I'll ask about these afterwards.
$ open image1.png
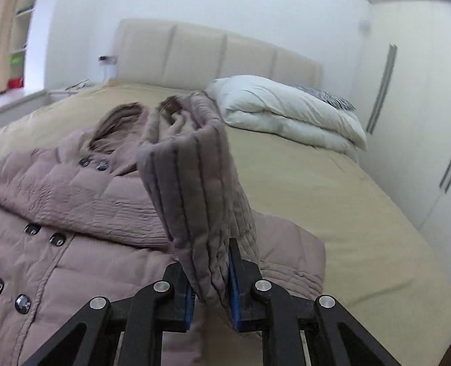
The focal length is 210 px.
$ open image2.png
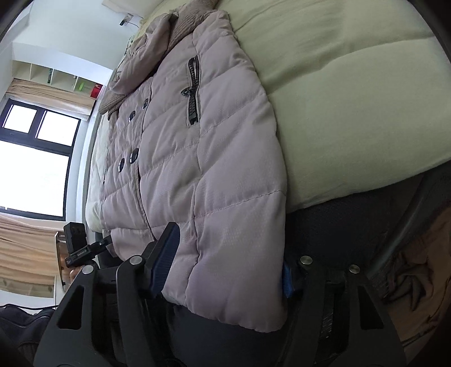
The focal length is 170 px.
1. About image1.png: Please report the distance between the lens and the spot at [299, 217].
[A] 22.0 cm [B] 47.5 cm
[B] 47.5 cm
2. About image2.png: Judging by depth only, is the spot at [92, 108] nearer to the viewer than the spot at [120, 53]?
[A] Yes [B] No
[B] No
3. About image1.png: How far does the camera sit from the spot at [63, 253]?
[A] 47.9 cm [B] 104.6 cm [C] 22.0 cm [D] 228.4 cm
[C] 22.0 cm
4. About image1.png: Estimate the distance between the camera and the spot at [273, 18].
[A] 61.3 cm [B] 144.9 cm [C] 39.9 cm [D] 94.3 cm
[B] 144.9 cm
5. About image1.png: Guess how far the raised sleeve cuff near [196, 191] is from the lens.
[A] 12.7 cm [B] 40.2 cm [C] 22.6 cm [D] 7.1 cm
[D] 7.1 cm
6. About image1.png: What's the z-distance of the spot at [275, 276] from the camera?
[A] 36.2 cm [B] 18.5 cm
[B] 18.5 cm
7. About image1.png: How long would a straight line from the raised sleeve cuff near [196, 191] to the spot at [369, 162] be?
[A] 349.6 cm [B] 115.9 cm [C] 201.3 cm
[C] 201.3 cm
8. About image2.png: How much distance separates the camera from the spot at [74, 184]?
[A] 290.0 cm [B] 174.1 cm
[B] 174.1 cm
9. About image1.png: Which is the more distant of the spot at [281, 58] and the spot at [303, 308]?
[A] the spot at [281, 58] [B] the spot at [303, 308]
[A] the spot at [281, 58]
